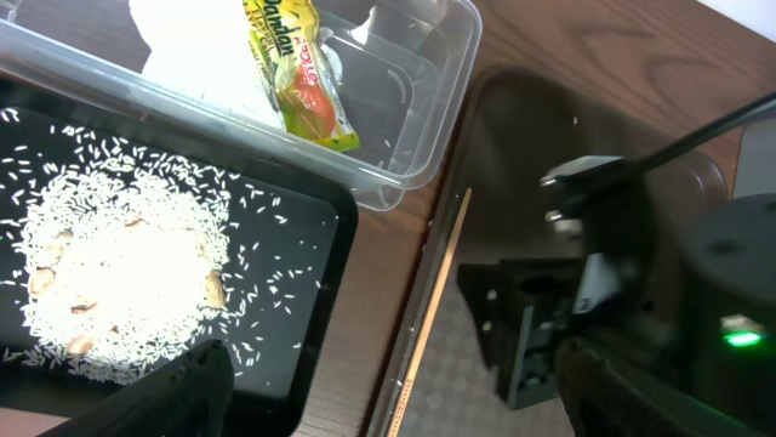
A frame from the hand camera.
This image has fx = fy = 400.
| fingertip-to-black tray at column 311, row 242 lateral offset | 6.3 centimeters to the left |
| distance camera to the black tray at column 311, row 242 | 31.3 centimeters |
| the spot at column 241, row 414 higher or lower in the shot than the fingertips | lower |
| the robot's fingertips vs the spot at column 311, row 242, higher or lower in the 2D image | lower |
